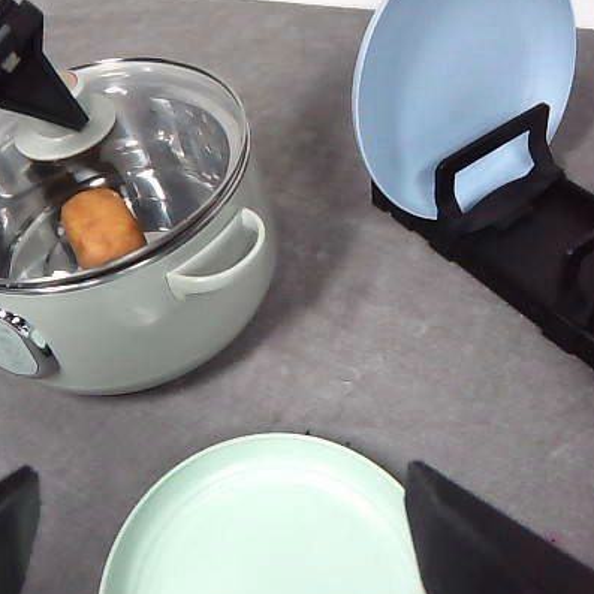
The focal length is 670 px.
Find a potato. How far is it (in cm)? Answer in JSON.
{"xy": [103, 225], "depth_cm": 48.8}
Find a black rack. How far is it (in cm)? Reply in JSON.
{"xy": [569, 258], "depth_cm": 42.4}
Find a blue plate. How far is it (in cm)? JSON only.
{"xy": [466, 86], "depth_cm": 52.2}
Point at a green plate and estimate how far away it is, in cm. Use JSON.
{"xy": [273, 566], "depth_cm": 40.6}
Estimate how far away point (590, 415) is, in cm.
43.3
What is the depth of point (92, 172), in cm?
55.0
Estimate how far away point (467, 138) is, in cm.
53.2
